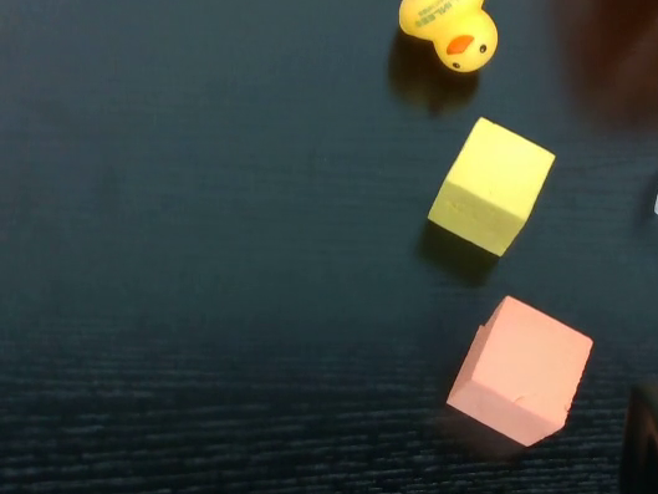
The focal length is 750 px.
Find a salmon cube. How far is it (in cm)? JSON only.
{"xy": [521, 371], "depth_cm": 26.4}
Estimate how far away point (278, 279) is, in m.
0.31
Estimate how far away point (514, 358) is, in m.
0.27
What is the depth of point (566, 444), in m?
0.30
